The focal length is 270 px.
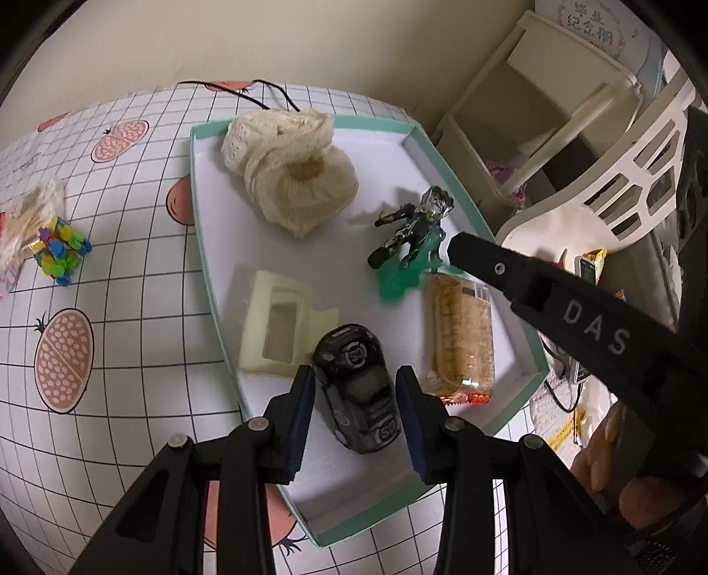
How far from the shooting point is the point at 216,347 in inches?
5.50

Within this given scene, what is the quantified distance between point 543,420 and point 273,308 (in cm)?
29.1

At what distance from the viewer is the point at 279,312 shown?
5.26 inches

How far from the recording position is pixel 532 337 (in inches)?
7.94

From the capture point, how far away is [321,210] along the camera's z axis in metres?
0.172

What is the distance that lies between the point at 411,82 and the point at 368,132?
212 mm

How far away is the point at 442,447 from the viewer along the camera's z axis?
6.9cm

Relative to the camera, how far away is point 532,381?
0.192m

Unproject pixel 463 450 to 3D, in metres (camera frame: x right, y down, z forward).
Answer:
(0.031, 0.041, 0.063)

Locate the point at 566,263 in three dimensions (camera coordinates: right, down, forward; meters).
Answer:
(0.333, -0.062, 0.324)

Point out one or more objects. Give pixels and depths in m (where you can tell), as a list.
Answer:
- cream foam insert [275,327]: 0.130 m
- black toy car [359,389]: 0.113 m
- wrapped snack bar [463,336]: 0.171 m
- white slatted chair [620,186]

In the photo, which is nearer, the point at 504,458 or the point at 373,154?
the point at 504,458

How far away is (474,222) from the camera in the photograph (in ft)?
0.749

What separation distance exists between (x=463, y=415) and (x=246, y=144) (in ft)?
0.811

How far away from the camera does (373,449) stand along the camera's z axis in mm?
118

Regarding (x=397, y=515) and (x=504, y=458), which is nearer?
(x=504, y=458)

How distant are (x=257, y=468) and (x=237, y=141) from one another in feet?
0.623
